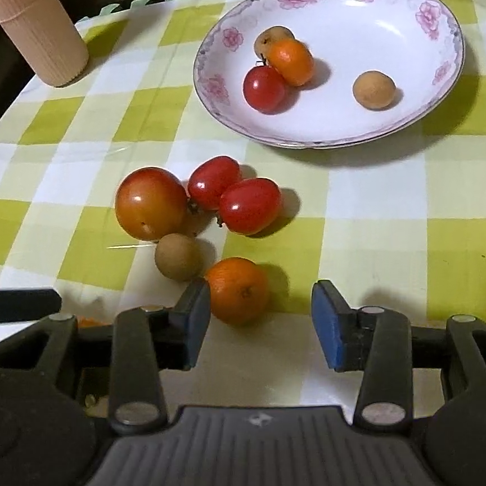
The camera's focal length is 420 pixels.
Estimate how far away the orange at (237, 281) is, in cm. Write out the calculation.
Actual span ≈ 3.3 cm
Opposite edges: (232, 257), (246, 324)
Apparent span = √((246 − 232)² + (324 − 257)²) = 68 px
Depth = focal length × actual span / apparent span = 420 × 3.3 / 68 = 20.4 cm
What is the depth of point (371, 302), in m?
0.198
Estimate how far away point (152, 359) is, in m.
0.073
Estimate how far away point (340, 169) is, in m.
0.245
